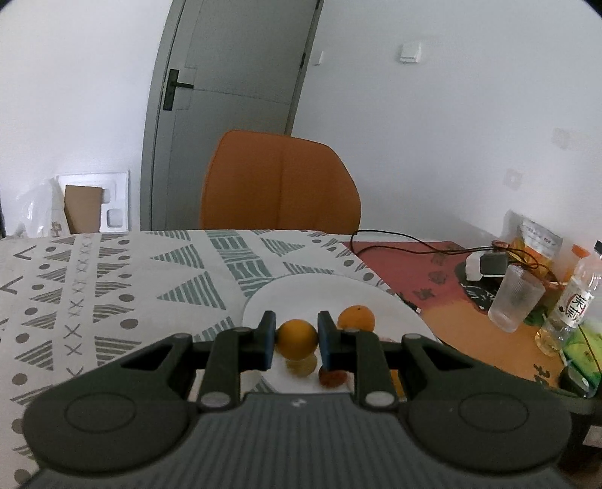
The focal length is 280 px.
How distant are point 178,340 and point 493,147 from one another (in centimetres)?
90.8

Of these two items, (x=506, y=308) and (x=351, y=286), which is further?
(x=506, y=308)

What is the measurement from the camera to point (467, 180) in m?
0.75

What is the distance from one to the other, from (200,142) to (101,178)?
2.027 feet

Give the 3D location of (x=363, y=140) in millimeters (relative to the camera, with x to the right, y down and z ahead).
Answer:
(286, -494, 1146)

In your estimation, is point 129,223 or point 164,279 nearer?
point 164,279

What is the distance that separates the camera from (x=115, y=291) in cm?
27.2

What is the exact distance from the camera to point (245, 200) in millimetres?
694

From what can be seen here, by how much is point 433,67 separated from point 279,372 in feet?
3.54

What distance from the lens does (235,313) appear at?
30.0cm

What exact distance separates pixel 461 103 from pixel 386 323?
0.82 meters

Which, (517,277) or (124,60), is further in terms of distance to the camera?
(124,60)

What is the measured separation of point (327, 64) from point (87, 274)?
5.099 feet

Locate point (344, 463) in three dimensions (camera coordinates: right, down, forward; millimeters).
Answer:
(8, 39, 40)

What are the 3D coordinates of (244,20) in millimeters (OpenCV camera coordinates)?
(-310, -1321, 1168)

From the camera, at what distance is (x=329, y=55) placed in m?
1.28

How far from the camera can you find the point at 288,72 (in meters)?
1.46

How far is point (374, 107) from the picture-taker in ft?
3.49

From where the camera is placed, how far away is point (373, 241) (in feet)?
1.99

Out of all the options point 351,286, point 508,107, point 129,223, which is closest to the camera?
point 351,286

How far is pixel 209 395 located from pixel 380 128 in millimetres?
1192

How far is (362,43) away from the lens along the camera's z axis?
106.0 cm

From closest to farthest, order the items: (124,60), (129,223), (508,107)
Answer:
(508,107), (124,60), (129,223)
